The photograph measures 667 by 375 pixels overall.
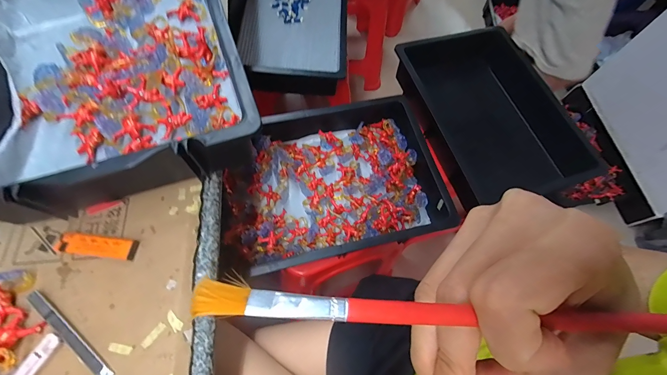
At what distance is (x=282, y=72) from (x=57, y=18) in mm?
380

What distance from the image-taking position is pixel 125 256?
32.9 cm

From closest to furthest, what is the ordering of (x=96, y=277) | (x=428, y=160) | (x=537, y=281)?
1. (x=537, y=281)
2. (x=96, y=277)
3. (x=428, y=160)

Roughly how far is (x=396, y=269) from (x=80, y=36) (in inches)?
39.99

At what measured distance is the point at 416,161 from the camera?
643 millimetres

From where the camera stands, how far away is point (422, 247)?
104.4 cm

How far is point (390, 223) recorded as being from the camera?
1.969 feet

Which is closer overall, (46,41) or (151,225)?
(151,225)

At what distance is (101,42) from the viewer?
425mm

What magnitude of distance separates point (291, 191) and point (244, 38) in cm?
44.9

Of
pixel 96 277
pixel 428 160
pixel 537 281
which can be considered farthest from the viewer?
pixel 428 160

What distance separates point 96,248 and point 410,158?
0.55 m

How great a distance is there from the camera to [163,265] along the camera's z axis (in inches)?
13.39

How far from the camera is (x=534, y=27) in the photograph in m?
0.82

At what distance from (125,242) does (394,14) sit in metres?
1.81

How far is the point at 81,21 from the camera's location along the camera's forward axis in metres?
0.47

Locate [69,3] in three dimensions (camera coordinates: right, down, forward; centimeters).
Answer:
(-41.9, -29.3, 48.0)

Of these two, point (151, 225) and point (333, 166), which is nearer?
point (151, 225)

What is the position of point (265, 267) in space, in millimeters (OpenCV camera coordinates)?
(-115, 135, 510)

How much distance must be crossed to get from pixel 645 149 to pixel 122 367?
5.288 feet

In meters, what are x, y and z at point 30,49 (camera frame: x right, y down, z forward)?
(-0.442, -0.202, 0.441)

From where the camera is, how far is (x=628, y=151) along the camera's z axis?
1.18 m

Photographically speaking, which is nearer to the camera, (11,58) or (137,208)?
(137,208)
